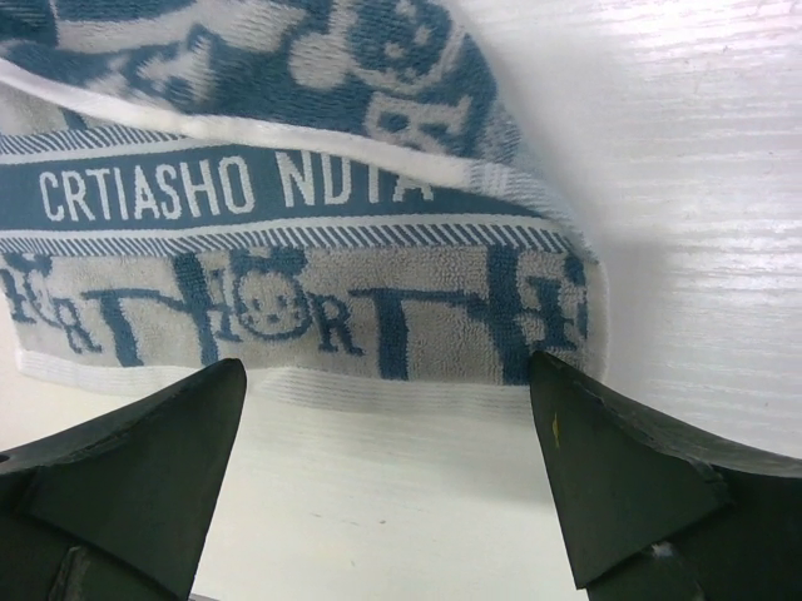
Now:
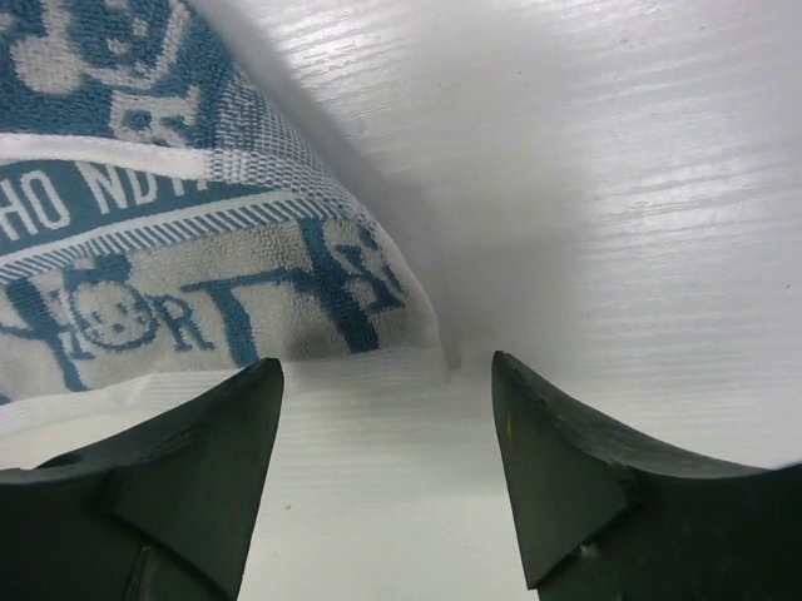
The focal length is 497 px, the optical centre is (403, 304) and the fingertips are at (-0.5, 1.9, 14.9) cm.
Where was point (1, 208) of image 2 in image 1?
[194, 186]
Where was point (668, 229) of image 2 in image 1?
out of view
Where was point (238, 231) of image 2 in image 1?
[424, 247]
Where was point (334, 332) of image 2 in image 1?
[495, 361]
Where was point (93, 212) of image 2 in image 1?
[278, 203]
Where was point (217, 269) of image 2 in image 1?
[394, 279]
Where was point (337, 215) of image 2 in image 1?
[549, 246]
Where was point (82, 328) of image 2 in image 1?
[238, 312]
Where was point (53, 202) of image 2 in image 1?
[243, 188]
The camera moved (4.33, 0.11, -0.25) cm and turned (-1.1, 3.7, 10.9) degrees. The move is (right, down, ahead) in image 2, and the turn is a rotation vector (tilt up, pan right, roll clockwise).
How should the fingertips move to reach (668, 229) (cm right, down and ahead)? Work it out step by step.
In image 1: out of view, so can't triangulate
Estimated depth ≈ 13.4 cm
Right of the camera = (x - centre x) × depth / focal length = (668 - 403) × 13.4 / 497 = 7.1 cm
Down from the camera = (y - centre y) × depth / focal length = (229 - 304) × 13.4 / 497 = -2.0 cm
From the fingertips = (right, down, depth) - fingertips = (7.1, -2.0, 13.4) - (-0.5, 1.9, 14.9) = (7.6, -3.9, -1.5) cm
Between the fingers? no
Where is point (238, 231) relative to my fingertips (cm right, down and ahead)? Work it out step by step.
In image 1: (424, 247)
Lens distortion: small
Corrected for the turn = (424, 247) rotated by (1.1, -3.7, -10.9) degrees = (380, 237)
Disparity in x = 380 - 238 = 142 px
Pixels from centre = 380 - 403 = -23 px
Depth = (focal length × move right - pixels from centre × move ahead) / disparity = (497 × 4.33 - (-23) × (-0.25)) / 142 = (2152.01 - 5.75) / 142 = 2146.26 / 142 = 15.1 cm
Right of the camera = (x - centre x) × depth / focal length = (238 - 403) × 15.1 / 497 = -5.0 cm
Down from the camera = (y - centre y) × depth / focal length = (231 - 304) × 15.1 / 497 = -2.2 cm
From the fingertips = (right, down, depth) - fingertips = (-5.0, -2.2, 15.1) - (-0.5, 1.9, 14.9) = (-4.5, -4.1, 0.2) cm
Between the fingers? no
